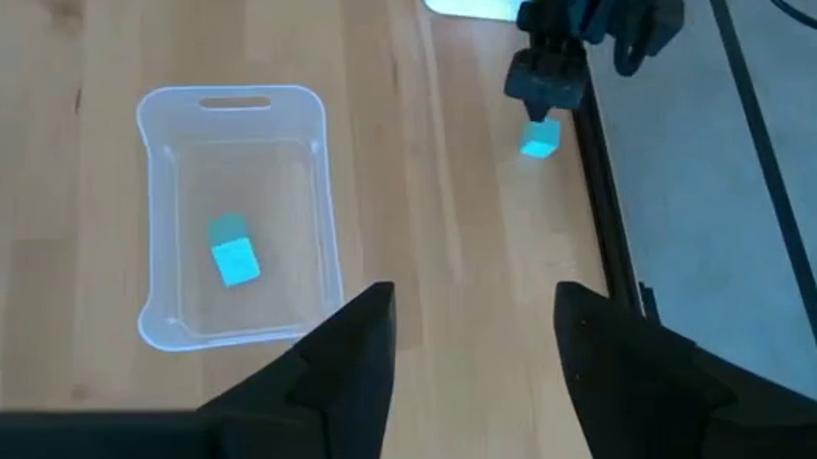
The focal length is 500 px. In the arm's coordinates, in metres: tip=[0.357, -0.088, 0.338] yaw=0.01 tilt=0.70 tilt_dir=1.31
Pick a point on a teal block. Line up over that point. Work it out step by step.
Teal block: at (235, 259)
Where the gripper would land: (342, 365)
Offset right in the picture ≈ -0.094 m
Offset up in the picture ≈ 0.082 m
Picture right, in the arm's axes = (cos(yaw), sin(yaw)) = (cos(0.01), sin(0.01)) = (1.000, 0.010)
Picture up, in the arm's axes = (-sin(yaw), cos(yaw)) = (-0.010, 1.000)
Move = offset right * picture right + offset up * picture up = -0.094 * (1.000, 0.010) + 0.082 * (-0.010, 1.000) = (-0.095, 0.081) m
New position = tip + move = (0.357, -0.088) + (-0.095, 0.081) = (0.262, -0.007) m
Distance to move = sqrt((-0.095)^2 + 0.081^2) = 0.125 m
Lined up before the move (within 0.02 m)? 0.125 >= 0.02, so no
